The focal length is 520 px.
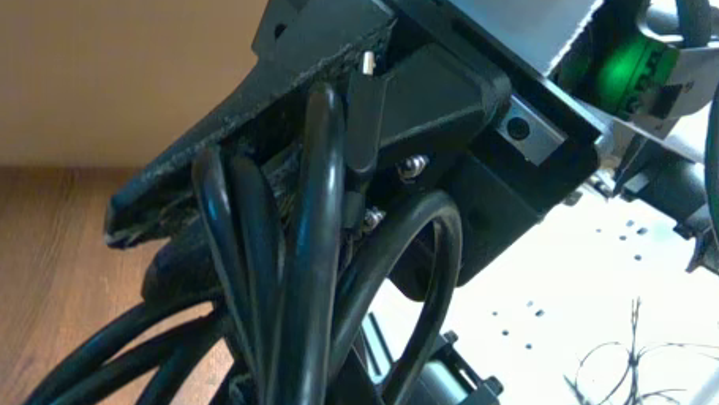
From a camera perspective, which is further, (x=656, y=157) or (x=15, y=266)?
(x=15, y=266)

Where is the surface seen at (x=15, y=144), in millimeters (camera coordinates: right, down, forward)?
(-535, -89, 742)

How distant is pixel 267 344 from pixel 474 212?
9.6 cm

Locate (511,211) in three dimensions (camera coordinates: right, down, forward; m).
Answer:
(0.042, 0.002, 0.147)

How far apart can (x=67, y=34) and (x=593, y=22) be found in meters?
0.706

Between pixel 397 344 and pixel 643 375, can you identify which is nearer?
pixel 397 344

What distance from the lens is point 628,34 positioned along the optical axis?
21.4 centimetres

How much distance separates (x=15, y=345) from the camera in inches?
20.10

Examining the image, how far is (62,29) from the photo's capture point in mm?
673

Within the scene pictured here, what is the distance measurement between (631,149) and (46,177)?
2.531 feet

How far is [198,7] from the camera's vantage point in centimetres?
70.9

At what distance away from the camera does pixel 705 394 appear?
1365 millimetres

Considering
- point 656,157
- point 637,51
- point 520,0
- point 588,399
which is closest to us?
point 520,0

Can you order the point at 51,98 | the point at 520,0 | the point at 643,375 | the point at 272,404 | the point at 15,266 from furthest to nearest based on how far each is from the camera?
1. the point at 643,375
2. the point at 51,98
3. the point at 15,266
4. the point at 520,0
5. the point at 272,404

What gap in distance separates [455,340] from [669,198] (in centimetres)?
20.0

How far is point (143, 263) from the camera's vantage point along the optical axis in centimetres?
64.5

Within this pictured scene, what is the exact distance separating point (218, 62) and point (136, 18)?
0.434 ft

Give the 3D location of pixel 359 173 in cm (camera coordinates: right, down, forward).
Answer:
(0.0, -0.6, 10.2)

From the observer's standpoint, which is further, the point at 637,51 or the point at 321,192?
the point at 637,51

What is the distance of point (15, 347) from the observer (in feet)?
1.669

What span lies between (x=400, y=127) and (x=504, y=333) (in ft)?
1.105

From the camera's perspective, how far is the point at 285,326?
0.231 feet

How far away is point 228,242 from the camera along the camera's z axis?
0.084 m
